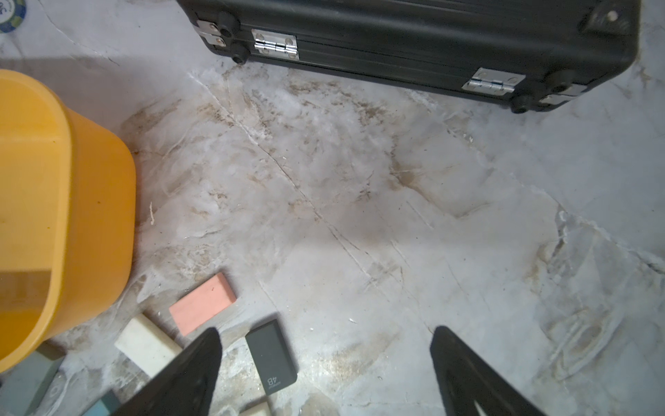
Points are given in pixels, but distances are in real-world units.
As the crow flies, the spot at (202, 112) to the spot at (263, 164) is 6.9 cm.
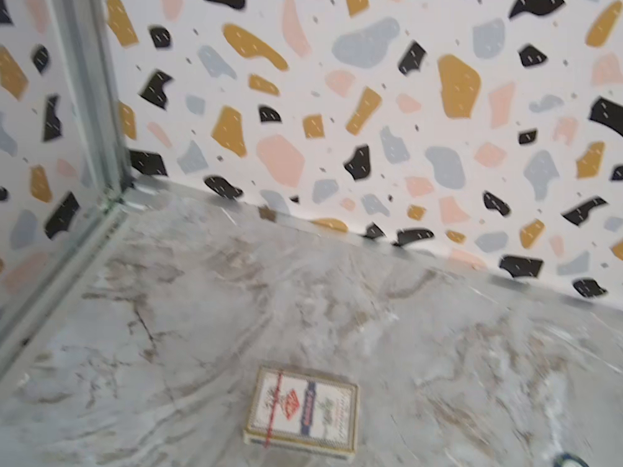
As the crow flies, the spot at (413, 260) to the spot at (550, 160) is 18.2 cm.
